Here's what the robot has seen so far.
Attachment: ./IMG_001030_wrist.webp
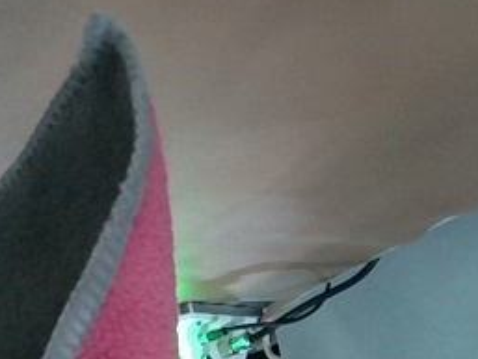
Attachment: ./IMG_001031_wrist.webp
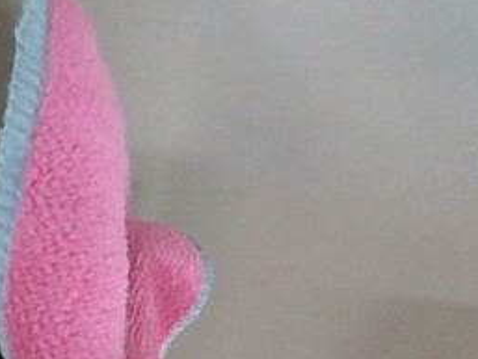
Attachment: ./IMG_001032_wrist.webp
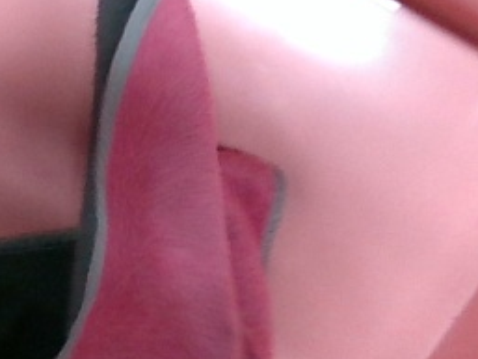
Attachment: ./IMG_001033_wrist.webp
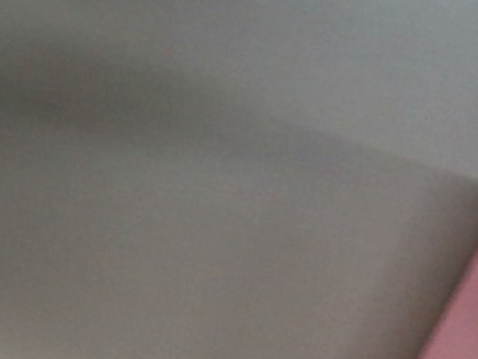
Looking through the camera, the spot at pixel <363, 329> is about forty-four centimetres away.
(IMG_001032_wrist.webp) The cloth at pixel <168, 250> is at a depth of twenty centimetres.
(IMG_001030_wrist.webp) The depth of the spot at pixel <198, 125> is fifty-seven centimetres.
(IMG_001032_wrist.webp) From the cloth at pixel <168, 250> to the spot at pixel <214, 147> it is three centimetres.
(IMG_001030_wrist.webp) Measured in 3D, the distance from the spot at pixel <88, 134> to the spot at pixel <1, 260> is four centimetres.
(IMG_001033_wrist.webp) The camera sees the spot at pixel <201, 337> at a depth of forty-four centimetres.
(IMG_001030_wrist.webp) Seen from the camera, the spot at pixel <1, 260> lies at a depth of eighteen centimetres.
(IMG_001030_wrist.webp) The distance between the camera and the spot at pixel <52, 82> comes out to forty-seven centimetres.
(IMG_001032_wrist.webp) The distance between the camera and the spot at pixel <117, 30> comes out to twenty centimetres.
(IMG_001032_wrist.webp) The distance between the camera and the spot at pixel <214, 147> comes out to twenty centimetres.
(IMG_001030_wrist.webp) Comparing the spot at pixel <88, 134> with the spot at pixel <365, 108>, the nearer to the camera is the spot at pixel <88, 134>.
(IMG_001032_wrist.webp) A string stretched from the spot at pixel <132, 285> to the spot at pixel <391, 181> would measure eleven centimetres.
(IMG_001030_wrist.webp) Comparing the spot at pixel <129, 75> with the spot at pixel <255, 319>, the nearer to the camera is the spot at pixel <129, 75>.
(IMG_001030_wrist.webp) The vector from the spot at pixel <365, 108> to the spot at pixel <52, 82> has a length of twenty-seven centimetres.
